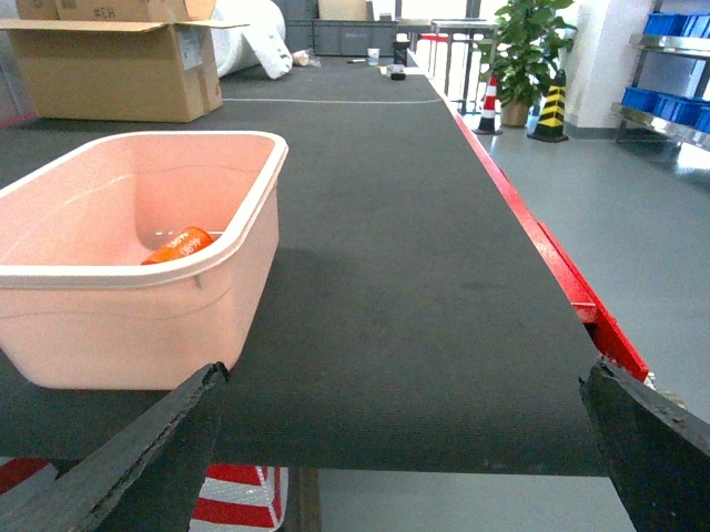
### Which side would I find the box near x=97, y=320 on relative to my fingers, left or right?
left

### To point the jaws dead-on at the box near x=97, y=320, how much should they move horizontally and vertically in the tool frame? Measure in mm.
left: 204 millimeters and down: 118 millimeters

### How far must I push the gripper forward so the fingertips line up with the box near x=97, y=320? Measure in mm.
180 millimeters

